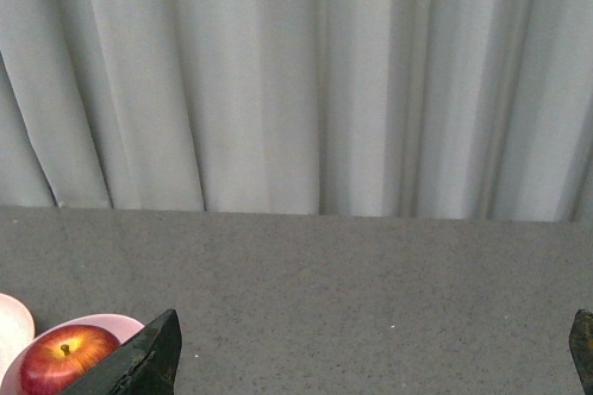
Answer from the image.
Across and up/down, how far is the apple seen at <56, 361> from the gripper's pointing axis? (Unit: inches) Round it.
9 inches left, 8 inches down
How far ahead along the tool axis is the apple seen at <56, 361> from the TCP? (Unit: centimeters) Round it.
Around 18 centimeters
